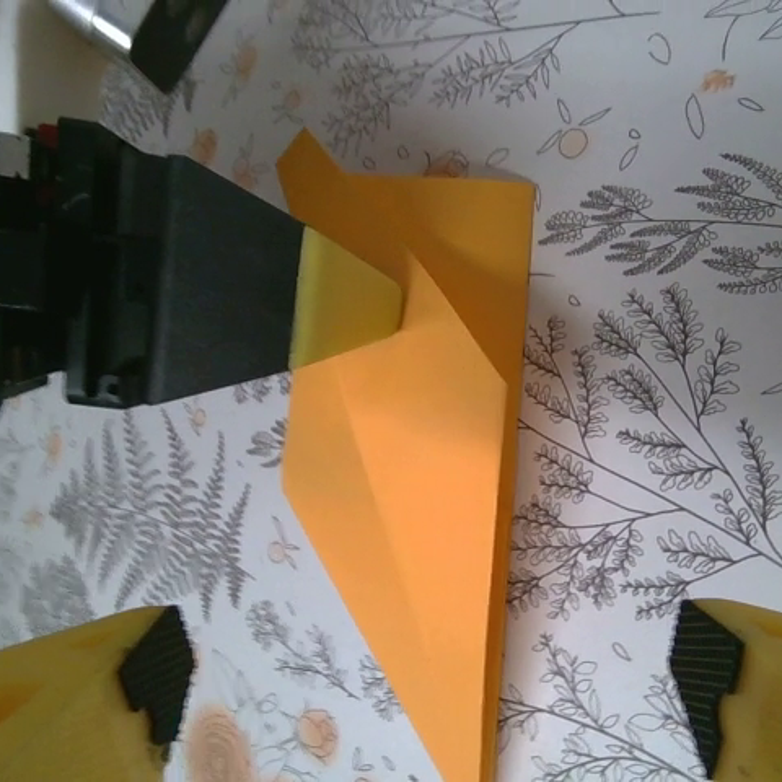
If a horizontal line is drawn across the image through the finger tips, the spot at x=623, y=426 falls above it.
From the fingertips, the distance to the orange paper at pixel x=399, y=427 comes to 97 millimetres.
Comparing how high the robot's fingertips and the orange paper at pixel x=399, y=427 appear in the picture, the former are lower.
